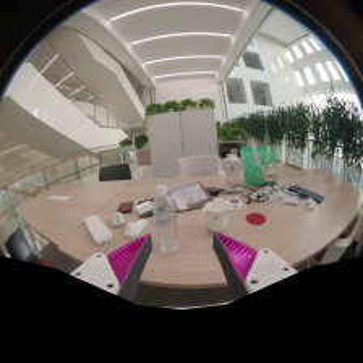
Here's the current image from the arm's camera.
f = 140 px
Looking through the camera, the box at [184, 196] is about 0.784 m away.
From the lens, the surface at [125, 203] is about 0.742 m away.
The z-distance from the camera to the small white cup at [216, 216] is 0.438 m.
